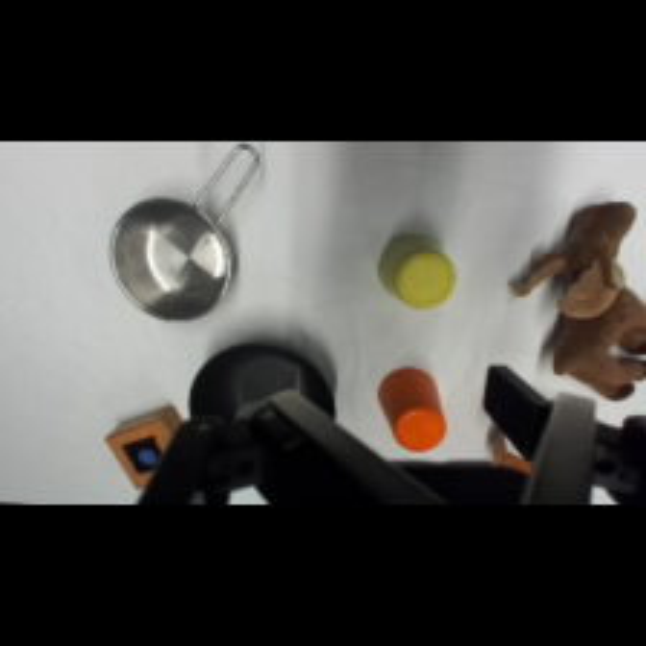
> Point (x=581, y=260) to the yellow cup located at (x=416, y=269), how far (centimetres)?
17.7 cm.
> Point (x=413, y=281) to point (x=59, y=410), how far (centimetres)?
51.9 cm.
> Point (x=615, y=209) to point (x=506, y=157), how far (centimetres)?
11.9 cm.
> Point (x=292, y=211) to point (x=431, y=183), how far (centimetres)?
15.8 cm.
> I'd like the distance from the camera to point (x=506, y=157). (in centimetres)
37.7 cm.
